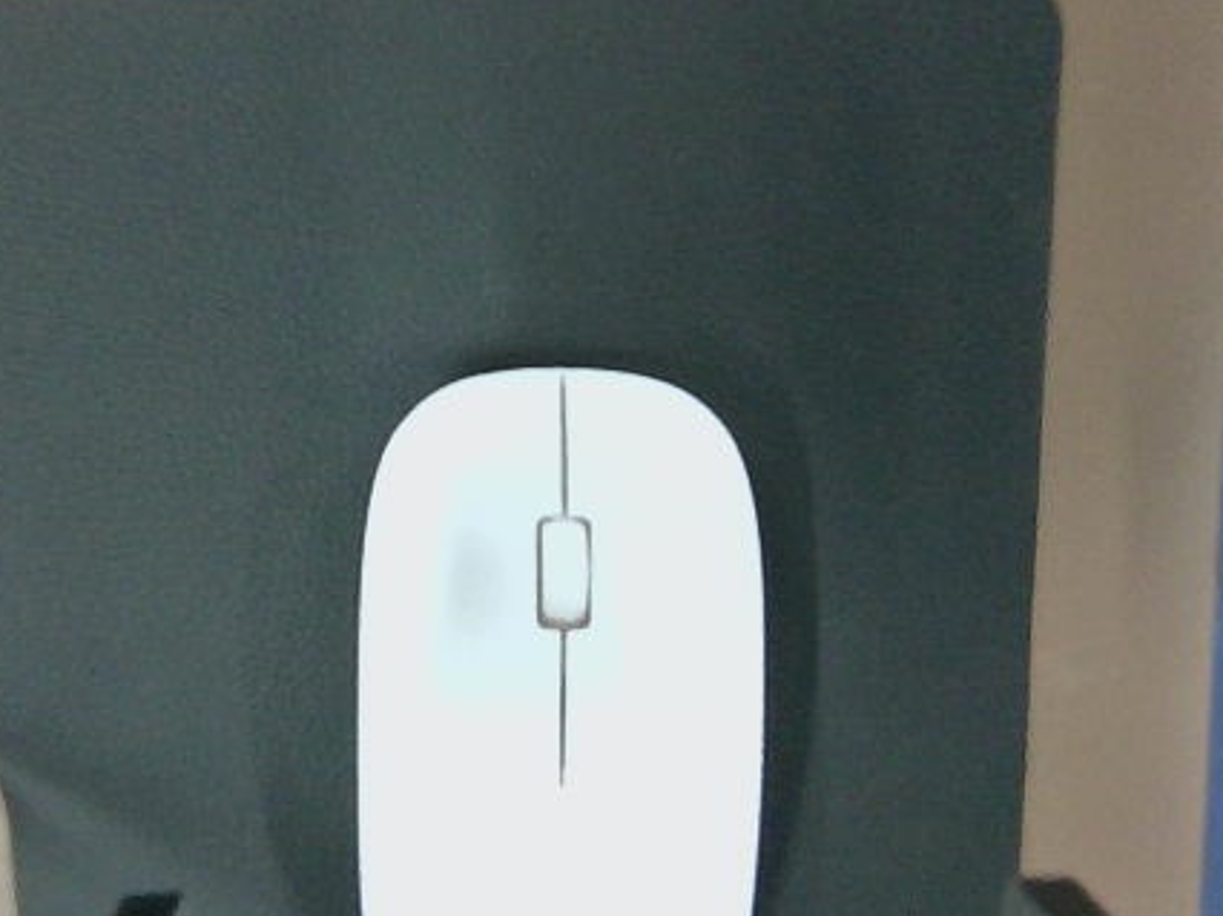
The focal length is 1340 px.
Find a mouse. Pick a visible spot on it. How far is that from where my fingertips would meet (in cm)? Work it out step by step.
Where the fingertips would meet: pixel (589, 914), depth ≈ 16.0 cm
Mouse: pixel (558, 578), depth ≈ 18.6 cm
Ahead = object depth - fingertip depth = 18.6 - 16.0 = 2.6 cm
Right of the fingertips ≈ -0.2 cm
Down from the fingertips ≈ -3.7 cm
Distance = √(ahead² + right² + down²) = √(2.6² + (-0.2)² + (-3.7)²) = 4.5 cm
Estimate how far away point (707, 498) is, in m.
0.186
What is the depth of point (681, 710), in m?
0.189
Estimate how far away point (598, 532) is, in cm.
18.5
